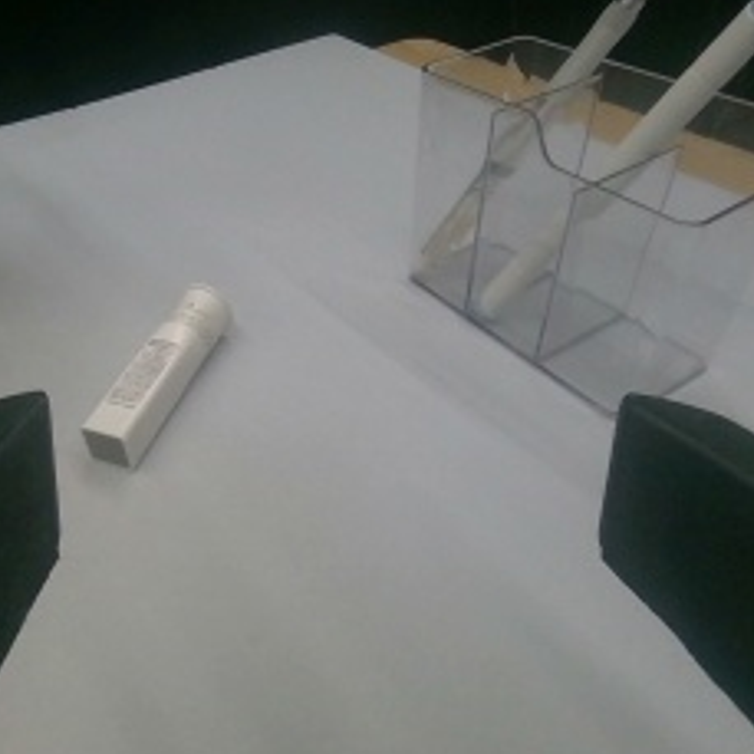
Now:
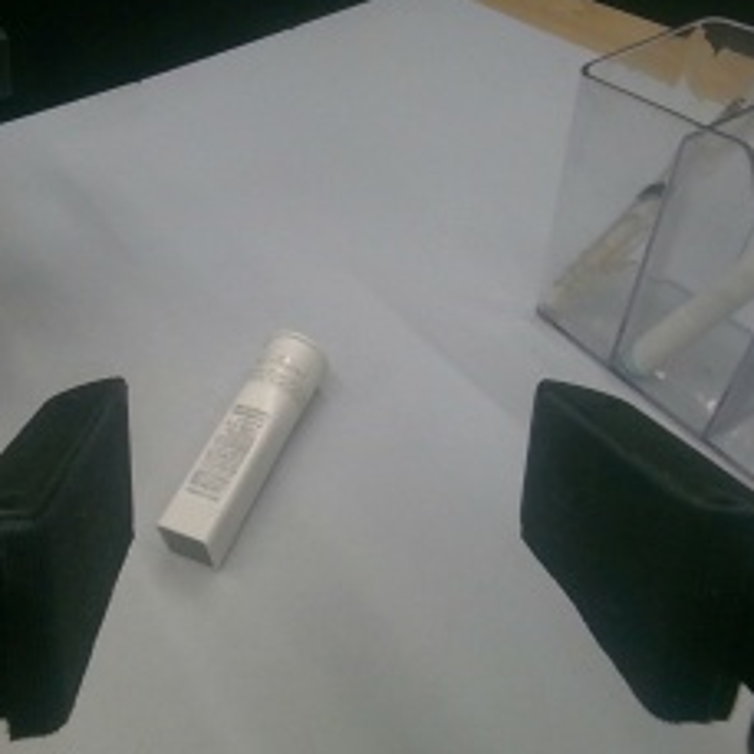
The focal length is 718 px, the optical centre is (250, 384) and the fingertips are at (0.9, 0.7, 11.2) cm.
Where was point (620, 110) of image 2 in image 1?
[453, 99]
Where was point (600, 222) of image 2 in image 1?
[448, 201]
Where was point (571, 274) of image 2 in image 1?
[431, 244]
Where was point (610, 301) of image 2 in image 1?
[460, 262]
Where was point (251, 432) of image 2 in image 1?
[163, 359]
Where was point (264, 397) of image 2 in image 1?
[175, 332]
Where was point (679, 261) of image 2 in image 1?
[505, 227]
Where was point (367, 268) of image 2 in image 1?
[271, 248]
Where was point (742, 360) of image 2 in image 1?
[552, 296]
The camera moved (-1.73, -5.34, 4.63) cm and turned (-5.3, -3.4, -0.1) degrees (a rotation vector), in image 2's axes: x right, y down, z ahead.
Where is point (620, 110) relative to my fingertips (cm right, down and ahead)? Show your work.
In image 1: (453, 99)
Lens distortion: small
With the camera's turn undone = (453, 99) rotated by (5.3, 3.4, 0.1) degrees = (510, 13)
Shift in x = 510 − 620 = -110 px
Pixels from centre = 510 − 250 = 260 px
Depth = (focal length × move right − pixels from centre × move ahead) / shift = (718 × (-1.73) − 260 × 4.63) / (-110) = (-1242.14 − 1203.8) / (-110) = -2445.94 / (-110) = 22.2 cm
Right of the camera ≈ 11.6 cm
Down from the camera ≈ -8.6 cm
From the fingertips = (right, down, depth) − fingertips = (11.6, -8.6, 22.2) − (0.9, 0.7, 11.2) = (10.7, -9.3, 11.0) cm
Between the fingers? no
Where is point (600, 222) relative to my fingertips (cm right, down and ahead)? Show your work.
In image 1: (448, 201)
Lens distortion: small
With the camera's turn undone = (448, 201) rotated by (5.3, 3.4, 0.1) degrees = (502, 125)
Shift in x = 502 − 600 = -98 px
Pixels from centre = 502 − 250 = 252 px
Depth = (focal length × move right − pixels from centre × move ahead) / shift = (718 × (-1.73) − 252 × 4.63) / (-98) = (-1242.14 − 1166.76) / (-98) = -2408.9 / (-98) = 24.6 cm
Right of the camera = (x − centre x) × depth / focal length = (600 − 250) × 24.6 / 718 = 12.0 cm
Down from the camera = (y − centre y) × depth / focal length = (222 − 384) × 24.6 / 718 = -5.6 cm
From the fingertips = (right, down, depth) − fingertips = (12.0, -5.6, 24.6) − (0.9, 0.7, 11.2) = (11.1, -6.3, 13.4) cm
Between the fingers? no
